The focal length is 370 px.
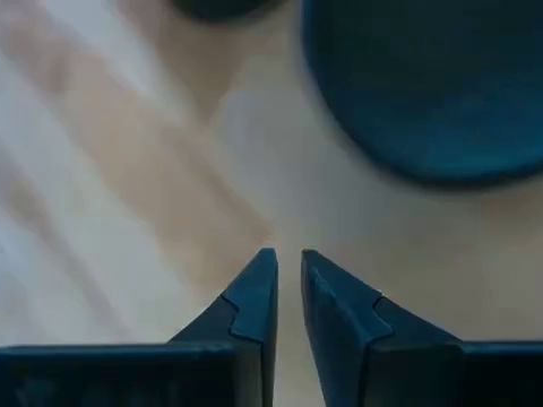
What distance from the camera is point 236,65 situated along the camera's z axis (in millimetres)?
136

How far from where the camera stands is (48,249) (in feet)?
0.65

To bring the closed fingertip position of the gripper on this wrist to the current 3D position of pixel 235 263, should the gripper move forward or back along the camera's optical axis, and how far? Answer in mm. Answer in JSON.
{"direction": "forward", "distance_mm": 25}

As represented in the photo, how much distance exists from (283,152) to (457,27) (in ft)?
0.20

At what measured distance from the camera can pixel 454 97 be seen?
9.6cm

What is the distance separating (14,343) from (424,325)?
241 mm

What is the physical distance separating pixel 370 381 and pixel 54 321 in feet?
0.62

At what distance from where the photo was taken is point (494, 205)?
95mm

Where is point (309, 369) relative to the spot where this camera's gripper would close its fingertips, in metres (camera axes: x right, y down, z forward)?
(0.004, 0.035, 0.009)

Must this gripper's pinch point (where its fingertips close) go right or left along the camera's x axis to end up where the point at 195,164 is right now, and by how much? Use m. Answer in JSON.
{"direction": "left", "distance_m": 0.038}

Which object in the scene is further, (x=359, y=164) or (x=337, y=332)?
(x=359, y=164)

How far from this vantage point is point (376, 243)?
110 mm

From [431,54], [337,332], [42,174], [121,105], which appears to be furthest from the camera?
[42,174]

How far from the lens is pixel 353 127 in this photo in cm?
11.1

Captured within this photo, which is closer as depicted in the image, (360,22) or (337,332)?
(337,332)

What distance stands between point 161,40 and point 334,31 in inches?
3.21

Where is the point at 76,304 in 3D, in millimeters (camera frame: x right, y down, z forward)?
(-98, 51, 182)

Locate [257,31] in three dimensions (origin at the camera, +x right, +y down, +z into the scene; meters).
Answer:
(-0.005, -0.062, 0.132)

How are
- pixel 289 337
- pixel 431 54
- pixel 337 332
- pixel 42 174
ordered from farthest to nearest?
pixel 42 174 → pixel 289 337 → pixel 431 54 → pixel 337 332

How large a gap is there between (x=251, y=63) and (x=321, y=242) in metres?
0.07

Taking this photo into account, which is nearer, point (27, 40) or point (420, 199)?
point (420, 199)

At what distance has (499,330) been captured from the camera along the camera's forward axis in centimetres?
9.5

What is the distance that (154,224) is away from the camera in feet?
0.51

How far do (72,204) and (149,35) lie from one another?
92 millimetres

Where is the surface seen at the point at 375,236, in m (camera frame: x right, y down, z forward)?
(0.031, 0.010, 0.111)

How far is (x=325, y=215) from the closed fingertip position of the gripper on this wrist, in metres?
0.02

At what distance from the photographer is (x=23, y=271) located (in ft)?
0.69
